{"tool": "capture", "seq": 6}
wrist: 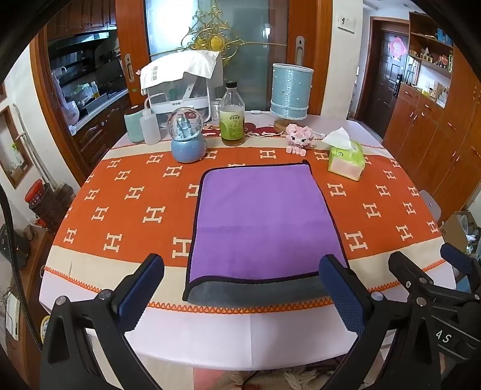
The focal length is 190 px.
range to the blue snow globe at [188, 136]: 46 cm
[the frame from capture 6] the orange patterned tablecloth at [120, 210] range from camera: 39 cm
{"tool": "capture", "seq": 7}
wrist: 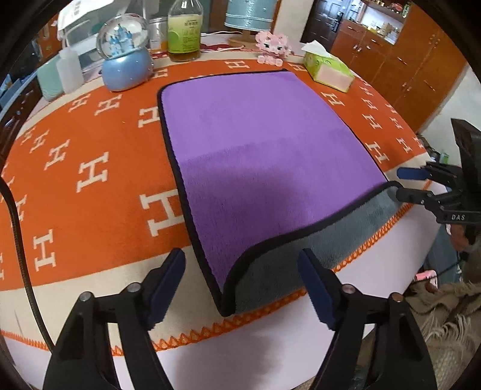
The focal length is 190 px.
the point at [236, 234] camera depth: 16 cm
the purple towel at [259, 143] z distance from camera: 21 cm
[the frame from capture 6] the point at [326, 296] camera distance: 26 cm
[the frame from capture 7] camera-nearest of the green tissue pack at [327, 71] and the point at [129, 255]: the point at [129, 255]
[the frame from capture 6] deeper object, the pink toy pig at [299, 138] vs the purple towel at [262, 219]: the pink toy pig
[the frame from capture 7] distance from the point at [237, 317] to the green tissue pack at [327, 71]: 48 cm
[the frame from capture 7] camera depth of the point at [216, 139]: 20 cm
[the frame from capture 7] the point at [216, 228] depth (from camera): 16 cm
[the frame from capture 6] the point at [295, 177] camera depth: 44 cm
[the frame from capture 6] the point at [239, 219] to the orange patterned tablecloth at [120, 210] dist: 30 cm
